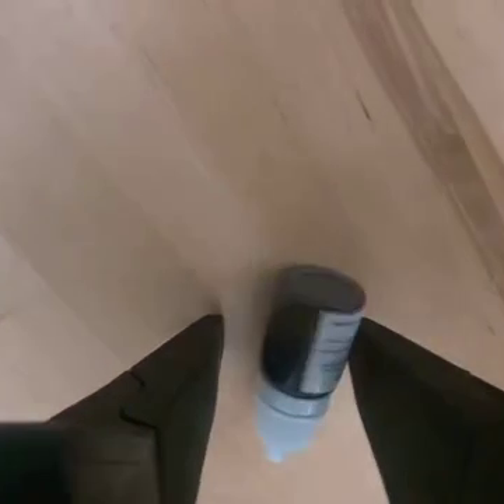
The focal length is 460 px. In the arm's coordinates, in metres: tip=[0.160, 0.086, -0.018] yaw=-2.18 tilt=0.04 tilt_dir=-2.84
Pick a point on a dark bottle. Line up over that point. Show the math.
Dark bottle: at (304, 354)
Where the gripper would land: (292, 331)
Offset right in the image ≈ 0.001 m
Offset up in the image ≈ 0.003 m
Image right, in the arm's axes = (cos(yaw), sin(yaw)) = (cos(-2.18), sin(-2.18)) = (-0.572, -0.820)
Image up, in the arm's axes = (-sin(yaw), cos(yaw)) = (0.820, -0.572)
Move = offset right × image right + offset up × image up = 0.001 × (-0.572, -0.820) + 0.003 × (0.820, -0.572) = (0.002, -0.003) m
Target = tip + move = (0.160, 0.086) + (0.002, -0.003) = (0.162, 0.083) m
Distance to move = √(0.002² + (-0.003)²) = 0.004 m
Already lined up (within 0.02 m)? 0.004 < 0.02, so yes
